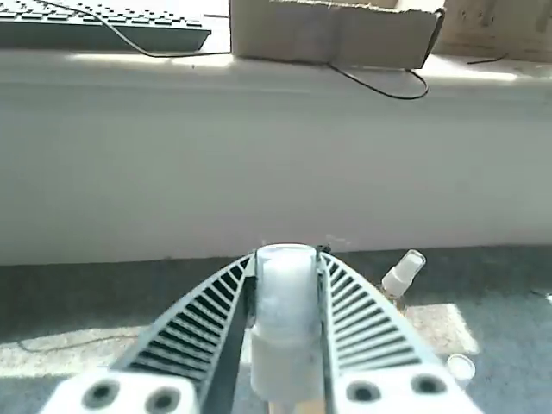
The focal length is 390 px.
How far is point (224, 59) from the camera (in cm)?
36.6
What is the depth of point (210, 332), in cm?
9.9
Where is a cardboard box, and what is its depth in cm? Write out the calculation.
Location: (288, 30)
Edges: (231, 28), (435, 39)
Size in pixels = √((435 - 231)² + (39 - 28)²) = 204 px
Real size ≈ 17.7 cm
Distance = focal length · real size / size in pixels = 390 · 17.7 / 204 = 33.8 cm
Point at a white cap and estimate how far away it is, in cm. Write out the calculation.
Location: (398, 280)
Edges: (388, 292), (418, 253)
Size in pixels = √((418 - 388)² + (292 - 253)²) = 49 px
Real size ≈ 4.6 cm
Distance = focal length · real size / size in pixels = 390 · 4.6 / 49 = 36.6 cm
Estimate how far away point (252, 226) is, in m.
0.517
